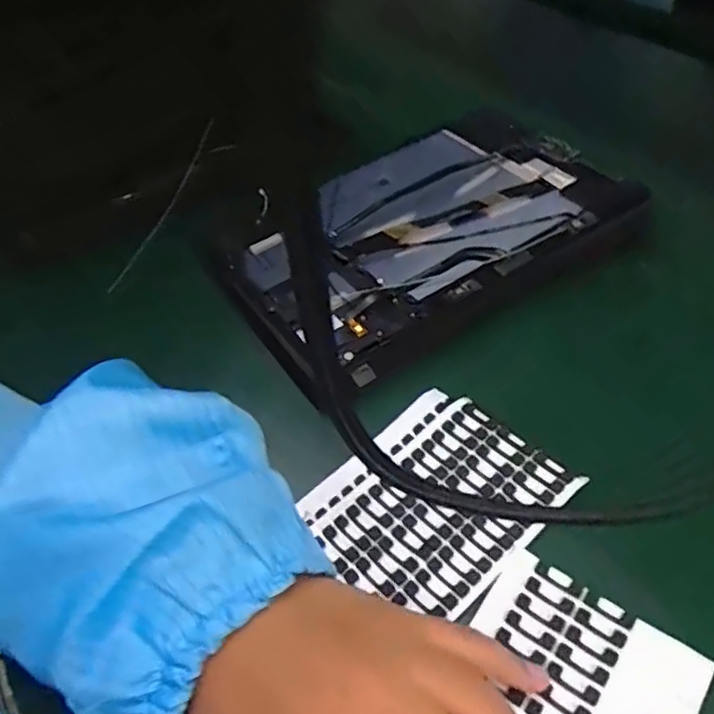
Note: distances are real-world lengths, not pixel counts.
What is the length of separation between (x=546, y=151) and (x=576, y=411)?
0.577ft

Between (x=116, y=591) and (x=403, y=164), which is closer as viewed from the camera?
(x=116, y=591)

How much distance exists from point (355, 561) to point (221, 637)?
77 mm

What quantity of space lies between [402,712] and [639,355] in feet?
0.942

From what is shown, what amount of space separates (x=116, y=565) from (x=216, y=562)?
32 millimetres

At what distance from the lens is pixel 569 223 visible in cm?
38.1

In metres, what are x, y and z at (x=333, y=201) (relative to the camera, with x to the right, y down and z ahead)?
(-0.015, -0.101, 0.415)

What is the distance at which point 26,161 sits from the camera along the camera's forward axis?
0.438 meters

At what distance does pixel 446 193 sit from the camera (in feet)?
1.379

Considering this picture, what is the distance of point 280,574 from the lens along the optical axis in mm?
222

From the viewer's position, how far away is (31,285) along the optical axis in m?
0.562

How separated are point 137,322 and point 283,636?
1.283ft

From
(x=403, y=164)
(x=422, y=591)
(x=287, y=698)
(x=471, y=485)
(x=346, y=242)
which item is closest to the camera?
(x=287, y=698)

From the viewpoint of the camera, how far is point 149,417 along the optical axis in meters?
0.251

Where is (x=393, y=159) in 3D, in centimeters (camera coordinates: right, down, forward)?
(2.5, -13.7, 44.6)

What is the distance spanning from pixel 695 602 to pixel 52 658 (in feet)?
1.279

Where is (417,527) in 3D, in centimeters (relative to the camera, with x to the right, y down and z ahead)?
(2.6, 7.4, 28.0)

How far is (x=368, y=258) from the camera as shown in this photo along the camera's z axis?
1.225ft

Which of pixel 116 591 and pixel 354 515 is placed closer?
pixel 116 591

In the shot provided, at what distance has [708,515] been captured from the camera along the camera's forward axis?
0.419m

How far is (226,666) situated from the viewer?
203 mm

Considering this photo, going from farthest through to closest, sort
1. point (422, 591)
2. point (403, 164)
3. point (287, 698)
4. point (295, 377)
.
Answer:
point (403, 164)
point (295, 377)
point (422, 591)
point (287, 698)

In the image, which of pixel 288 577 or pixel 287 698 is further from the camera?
pixel 288 577
